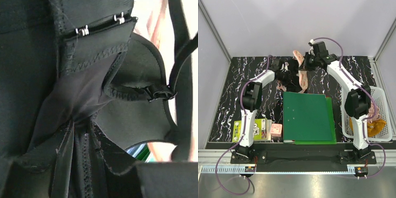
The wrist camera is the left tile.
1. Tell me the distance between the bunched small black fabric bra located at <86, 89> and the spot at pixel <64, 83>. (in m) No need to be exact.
My estimate is 0.02 m.
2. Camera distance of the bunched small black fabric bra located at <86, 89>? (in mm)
I'd estimate 121 mm.
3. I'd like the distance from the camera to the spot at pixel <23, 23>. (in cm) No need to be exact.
That's 9 cm.
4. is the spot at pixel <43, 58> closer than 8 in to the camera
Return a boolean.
True
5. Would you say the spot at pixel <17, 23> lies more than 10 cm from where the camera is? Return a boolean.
False
